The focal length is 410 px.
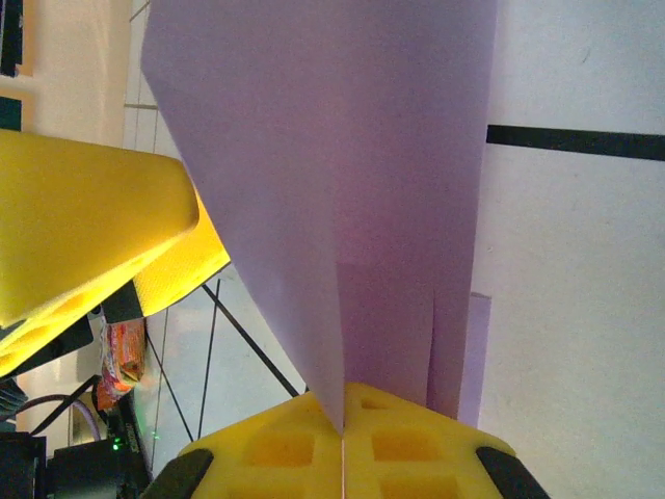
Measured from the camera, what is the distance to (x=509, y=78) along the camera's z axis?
0.281 ft

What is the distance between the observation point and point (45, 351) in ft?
0.419

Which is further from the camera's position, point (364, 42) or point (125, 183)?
point (364, 42)

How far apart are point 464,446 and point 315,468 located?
23 millimetres

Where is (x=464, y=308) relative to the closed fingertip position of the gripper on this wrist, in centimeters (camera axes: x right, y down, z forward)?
(2.9, -2.2, 0.1)

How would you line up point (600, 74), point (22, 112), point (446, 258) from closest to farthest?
point (600, 74) < point (446, 258) < point (22, 112)

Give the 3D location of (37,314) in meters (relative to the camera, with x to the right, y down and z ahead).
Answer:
(-0.051, 0.010, 0.071)

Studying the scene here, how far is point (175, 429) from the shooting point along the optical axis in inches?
11.56

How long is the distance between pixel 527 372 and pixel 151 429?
14.39 inches

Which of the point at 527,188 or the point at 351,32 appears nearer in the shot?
the point at 527,188

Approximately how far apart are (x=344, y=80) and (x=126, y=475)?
41.4 centimetres

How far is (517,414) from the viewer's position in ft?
0.271

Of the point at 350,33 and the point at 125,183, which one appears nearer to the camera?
the point at 125,183

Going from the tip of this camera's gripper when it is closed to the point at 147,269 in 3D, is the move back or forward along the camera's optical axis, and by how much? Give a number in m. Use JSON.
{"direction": "forward", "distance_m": 0.045}

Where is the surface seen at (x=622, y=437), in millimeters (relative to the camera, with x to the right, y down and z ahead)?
(48, 31, 68)

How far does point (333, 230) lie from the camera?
0.111 m

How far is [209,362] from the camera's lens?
0.774 ft

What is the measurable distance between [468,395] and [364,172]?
0.061 m

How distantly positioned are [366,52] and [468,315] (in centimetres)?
7.3

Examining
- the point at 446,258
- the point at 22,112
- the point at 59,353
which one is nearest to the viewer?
the point at 446,258

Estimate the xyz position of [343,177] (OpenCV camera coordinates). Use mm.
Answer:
(3, -21, 111)

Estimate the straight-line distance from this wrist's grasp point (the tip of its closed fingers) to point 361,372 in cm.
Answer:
1.2

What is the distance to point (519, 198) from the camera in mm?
84

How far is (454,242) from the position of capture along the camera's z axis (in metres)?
0.097

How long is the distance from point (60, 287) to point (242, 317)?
0.426 ft

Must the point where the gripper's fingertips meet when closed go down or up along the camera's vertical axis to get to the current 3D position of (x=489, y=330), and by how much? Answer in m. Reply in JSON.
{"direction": "up", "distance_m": 0.018}

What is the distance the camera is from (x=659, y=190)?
6.4cm
